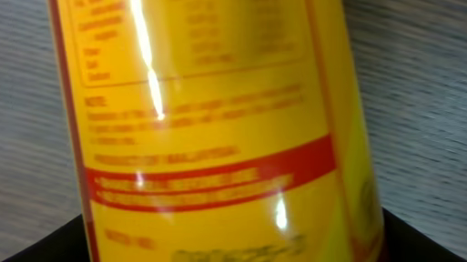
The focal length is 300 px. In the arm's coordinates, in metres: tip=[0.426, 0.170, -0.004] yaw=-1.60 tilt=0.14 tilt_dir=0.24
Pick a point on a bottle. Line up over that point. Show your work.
Bottle: pixel (226, 176)
Going straight down, the gripper lands at: (238, 192)
Error right in the image ≈ -0.001 m
Error up in the image ≈ 0.034 m
Image right, in the arm's axes = (cos(yaw), sin(yaw)) = (cos(-1.60), sin(-1.60)) = (-0.029, -1.000)
Image up, in the arm's axes = (-sin(yaw), cos(yaw)) = (1.000, -0.029)
Move = error right * image right + error up * image up = -0.001 * (-0.029, -1.000) + 0.034 * (1.000, -0.029) = (0.034, 0.000) m
New position = tip + move = (0.426, 0.170) + (0.034, 0.000) = (0.460, 0.170) m
Length of the move = sqrt(0.034^2 + 0.000^2) = 0.034 m
Lined up before the move (within 0.02 m)? 0.034 >= 0.02, so no
